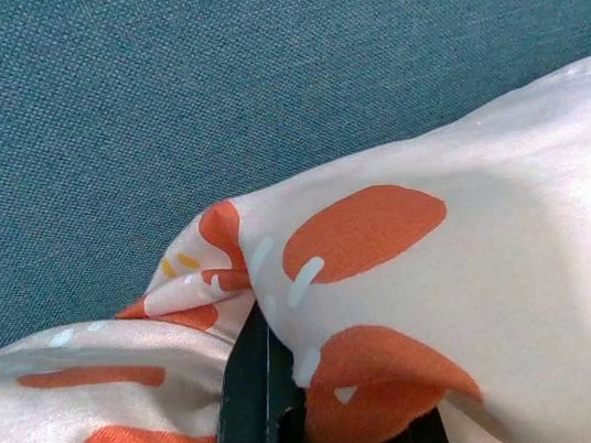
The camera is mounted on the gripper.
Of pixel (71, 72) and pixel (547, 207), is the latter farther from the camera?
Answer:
no
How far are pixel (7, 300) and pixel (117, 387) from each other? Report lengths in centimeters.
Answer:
9.9
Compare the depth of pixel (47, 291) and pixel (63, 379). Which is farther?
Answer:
pixel (47, 291)
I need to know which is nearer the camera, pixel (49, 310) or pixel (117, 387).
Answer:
pixel (117, 387)
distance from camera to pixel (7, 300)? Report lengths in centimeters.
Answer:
14.7
